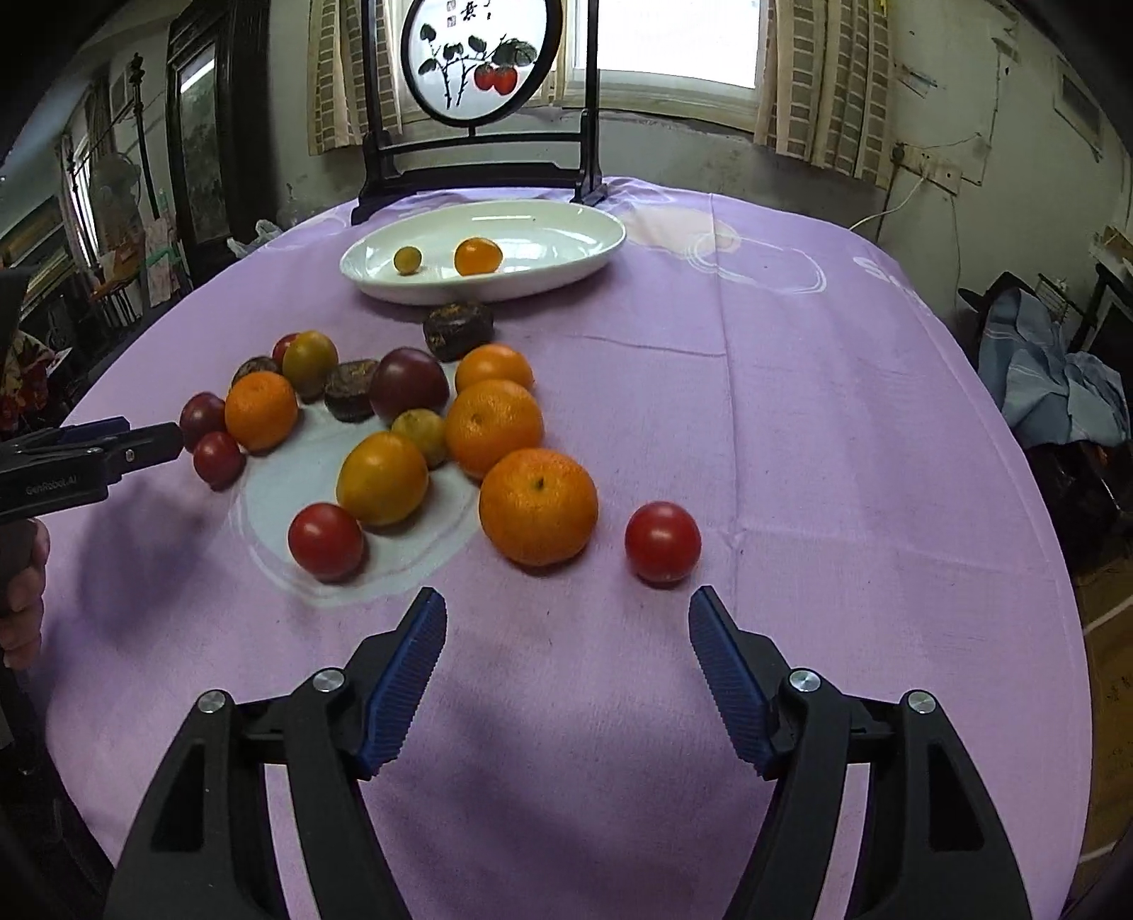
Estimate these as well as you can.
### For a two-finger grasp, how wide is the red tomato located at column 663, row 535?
Measured across, the red tomato located at column 663, row 535 comes to 0.027 m.

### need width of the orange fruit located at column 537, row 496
A gripper closing on the orange fruit located at column 537, row 496 needs an opening of about 0.043 m.

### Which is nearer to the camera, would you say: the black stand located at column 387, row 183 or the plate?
Of the black stand located at column 387, row 183 and the plate, the shallower in depth is the plate.

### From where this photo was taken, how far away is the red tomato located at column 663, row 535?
Seen from the camera, the red tomato located at column 663, row 535 lies at a depth of 0.150 m.

